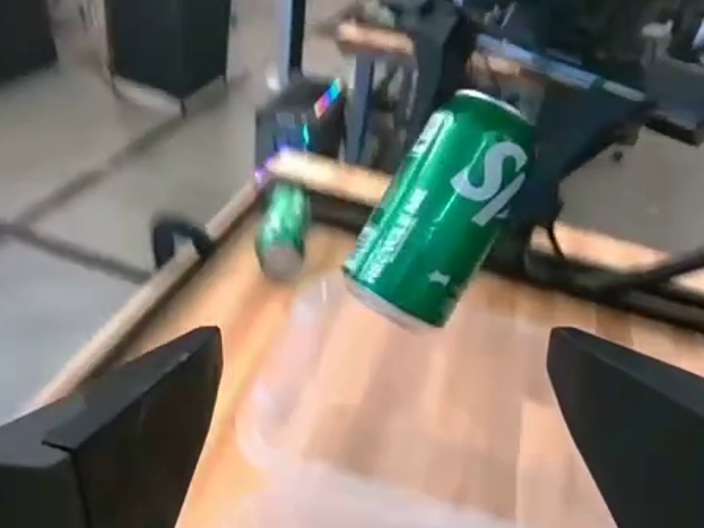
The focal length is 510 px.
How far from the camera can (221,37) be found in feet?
10.58

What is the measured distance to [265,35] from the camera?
4.34 meters

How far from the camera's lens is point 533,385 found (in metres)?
0.57

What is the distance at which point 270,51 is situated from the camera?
159.07 inches

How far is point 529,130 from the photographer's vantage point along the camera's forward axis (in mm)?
241

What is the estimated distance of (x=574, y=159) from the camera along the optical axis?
0.25 metres

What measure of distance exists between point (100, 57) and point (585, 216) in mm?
3302

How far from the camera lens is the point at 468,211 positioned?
247mm

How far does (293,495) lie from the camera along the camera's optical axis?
0.44 meters

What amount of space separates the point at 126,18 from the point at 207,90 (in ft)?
1.96

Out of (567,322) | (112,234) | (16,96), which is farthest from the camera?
(16,96)

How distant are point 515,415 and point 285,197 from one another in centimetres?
39.9

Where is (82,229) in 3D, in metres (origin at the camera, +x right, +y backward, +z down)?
(-1.090, -2.045, -0.140)

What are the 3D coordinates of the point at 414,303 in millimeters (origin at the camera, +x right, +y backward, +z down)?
(32, -257, 20)

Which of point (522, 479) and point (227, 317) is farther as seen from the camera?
point (227, 317)

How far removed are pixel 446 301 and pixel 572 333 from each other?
0.16m

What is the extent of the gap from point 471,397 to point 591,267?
0.31 m

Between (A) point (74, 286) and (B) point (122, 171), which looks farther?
(B) point (122, 171)

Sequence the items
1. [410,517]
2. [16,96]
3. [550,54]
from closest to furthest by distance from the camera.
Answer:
1. [550,54]
2. [410,517]
3. [16,96]

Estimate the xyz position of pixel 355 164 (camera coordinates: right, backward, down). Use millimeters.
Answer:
(13, -2008, -389)

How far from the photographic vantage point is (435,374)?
1.858 feet

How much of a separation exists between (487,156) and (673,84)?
80 mm

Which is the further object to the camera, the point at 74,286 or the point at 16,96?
the point at 16,96
